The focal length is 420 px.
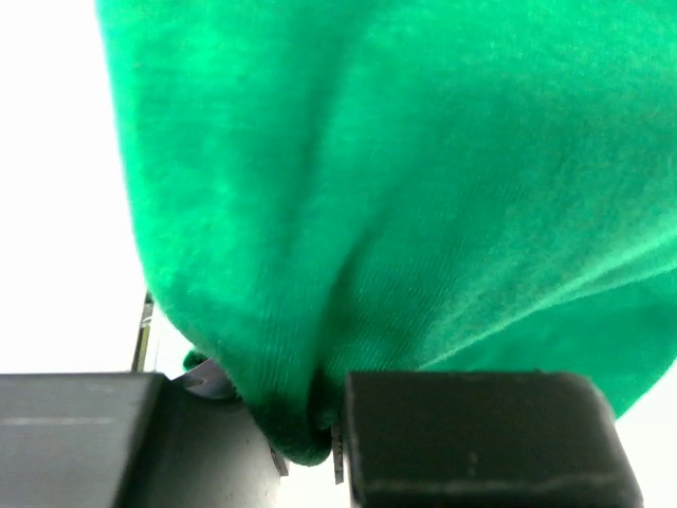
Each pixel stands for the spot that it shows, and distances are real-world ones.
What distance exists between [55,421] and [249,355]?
0.05 metres

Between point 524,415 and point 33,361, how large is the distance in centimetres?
50.7

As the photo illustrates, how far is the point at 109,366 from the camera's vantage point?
48.4 centimetres

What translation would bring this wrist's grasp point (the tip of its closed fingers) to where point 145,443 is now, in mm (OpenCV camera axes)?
(-16, 5, -102)

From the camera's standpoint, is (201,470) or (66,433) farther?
(201,470)

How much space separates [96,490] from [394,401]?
3.0 centimetres

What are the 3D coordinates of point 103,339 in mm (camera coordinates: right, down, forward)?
(-260, 93, 472)

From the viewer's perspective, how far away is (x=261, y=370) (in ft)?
0.26

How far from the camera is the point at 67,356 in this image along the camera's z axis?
0.45m

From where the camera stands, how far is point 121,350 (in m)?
0.49

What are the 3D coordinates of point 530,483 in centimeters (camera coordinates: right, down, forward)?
(1.4, 1.6, 2.9)

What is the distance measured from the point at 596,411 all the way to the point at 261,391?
6.0 centimetres

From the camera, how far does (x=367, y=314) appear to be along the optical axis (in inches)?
3.60

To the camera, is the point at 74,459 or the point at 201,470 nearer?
the point at 74,459

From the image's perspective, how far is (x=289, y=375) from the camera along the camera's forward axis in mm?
81

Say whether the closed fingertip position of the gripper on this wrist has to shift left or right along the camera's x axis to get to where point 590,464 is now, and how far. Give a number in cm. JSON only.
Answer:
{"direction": "right", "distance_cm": 2.4}

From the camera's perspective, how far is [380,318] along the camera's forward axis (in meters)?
0.09

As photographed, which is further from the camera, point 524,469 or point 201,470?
point 201,470

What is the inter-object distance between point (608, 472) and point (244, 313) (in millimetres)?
64

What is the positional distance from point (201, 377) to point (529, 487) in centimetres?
6.1

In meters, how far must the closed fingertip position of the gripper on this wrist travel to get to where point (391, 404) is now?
0.11

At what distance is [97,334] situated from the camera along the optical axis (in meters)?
0.47

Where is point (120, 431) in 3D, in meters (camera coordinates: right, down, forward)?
(-0.022, 0.018, 0.043)

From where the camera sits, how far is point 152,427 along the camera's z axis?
46mm
